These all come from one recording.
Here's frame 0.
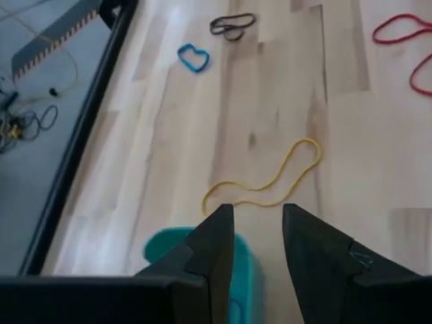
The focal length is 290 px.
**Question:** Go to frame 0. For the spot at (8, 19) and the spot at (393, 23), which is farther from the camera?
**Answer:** The spot at (8, 19)

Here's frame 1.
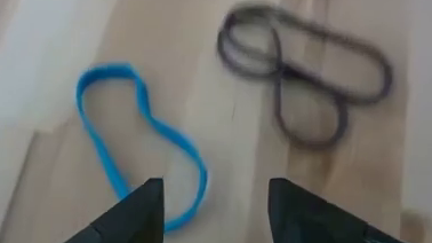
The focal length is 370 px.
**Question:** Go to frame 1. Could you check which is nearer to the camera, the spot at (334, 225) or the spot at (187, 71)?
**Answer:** The spot at (334, 225)

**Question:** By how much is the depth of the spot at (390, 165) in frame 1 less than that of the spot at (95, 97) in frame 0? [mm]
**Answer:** 347 mm

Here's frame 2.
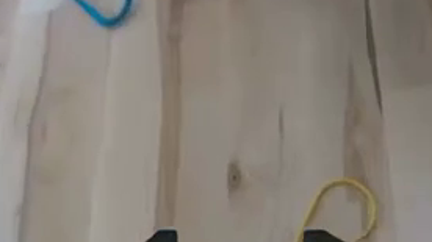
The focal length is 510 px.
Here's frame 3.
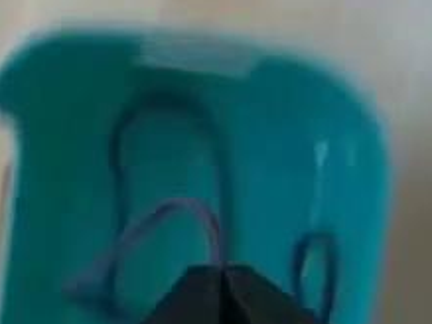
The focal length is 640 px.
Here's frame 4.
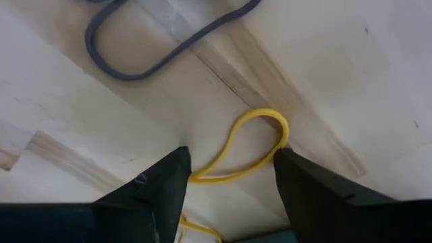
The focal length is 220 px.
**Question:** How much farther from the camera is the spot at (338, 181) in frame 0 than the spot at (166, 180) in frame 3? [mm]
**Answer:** 52 mm

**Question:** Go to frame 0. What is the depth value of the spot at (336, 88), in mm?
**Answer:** 313 mm

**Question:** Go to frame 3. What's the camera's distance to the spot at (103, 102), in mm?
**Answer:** 207 mm

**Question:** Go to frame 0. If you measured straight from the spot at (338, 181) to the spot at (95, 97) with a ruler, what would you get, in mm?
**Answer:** 408 mm

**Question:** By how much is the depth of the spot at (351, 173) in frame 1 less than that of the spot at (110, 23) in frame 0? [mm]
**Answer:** 468 mm

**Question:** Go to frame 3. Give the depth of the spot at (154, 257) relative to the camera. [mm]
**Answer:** 218 mm

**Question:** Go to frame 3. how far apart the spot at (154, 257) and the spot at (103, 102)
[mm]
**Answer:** 56 mm

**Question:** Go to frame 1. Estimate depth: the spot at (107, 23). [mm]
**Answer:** 163 mm

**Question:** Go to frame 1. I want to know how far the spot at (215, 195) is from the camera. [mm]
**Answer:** 140 mm

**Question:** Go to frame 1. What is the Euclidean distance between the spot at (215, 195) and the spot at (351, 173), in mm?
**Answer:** 53 mm

